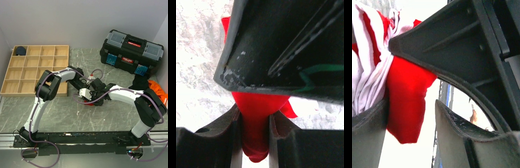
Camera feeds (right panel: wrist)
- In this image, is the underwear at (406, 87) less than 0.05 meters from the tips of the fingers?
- yes
